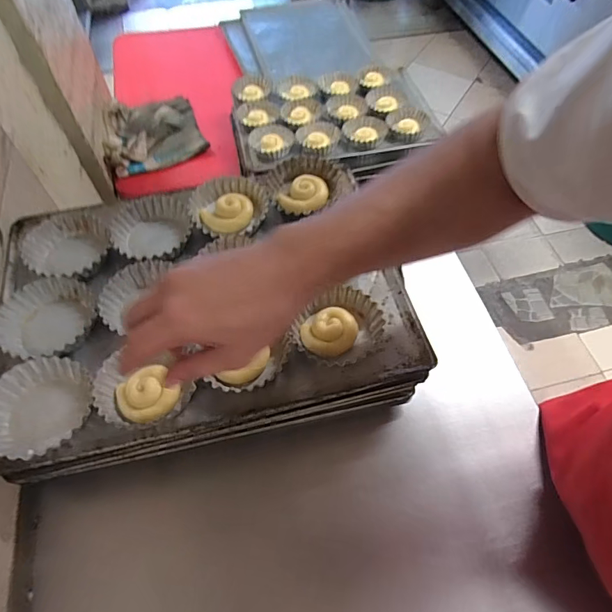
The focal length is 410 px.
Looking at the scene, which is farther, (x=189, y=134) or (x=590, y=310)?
(x=590, y=310)

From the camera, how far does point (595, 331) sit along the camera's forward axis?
1.530 m

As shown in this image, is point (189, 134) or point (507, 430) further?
point (189, 134)

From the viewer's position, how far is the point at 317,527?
43.6cm

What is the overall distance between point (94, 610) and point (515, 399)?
535mm

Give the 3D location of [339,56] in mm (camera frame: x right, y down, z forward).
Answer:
(113, -829, 1428)

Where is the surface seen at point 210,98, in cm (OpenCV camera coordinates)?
(-34.8, -75.7, 156.4)

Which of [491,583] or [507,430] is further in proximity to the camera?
[507,430]

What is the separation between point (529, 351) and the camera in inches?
59.04

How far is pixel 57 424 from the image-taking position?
0.403 metres

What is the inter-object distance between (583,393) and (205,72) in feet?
5.003

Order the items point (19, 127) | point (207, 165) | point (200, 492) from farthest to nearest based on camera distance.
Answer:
1. point (207, 165)
2. point (19, 127)
3. point (200, 492)

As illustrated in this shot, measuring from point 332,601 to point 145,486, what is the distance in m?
0.246

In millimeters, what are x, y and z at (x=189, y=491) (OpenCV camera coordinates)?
(-137, 218, 474)

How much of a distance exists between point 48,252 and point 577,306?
1762 mm

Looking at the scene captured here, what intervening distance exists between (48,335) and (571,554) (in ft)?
2.061

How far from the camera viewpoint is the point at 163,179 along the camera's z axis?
40.76 inches

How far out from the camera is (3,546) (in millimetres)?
397

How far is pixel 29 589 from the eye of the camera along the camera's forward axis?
410 mm

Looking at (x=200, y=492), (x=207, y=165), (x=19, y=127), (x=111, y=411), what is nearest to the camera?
(x=111, y=411)

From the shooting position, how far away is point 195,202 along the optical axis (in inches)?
21.77

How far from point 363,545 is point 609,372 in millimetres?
1416

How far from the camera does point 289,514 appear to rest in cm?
44.3
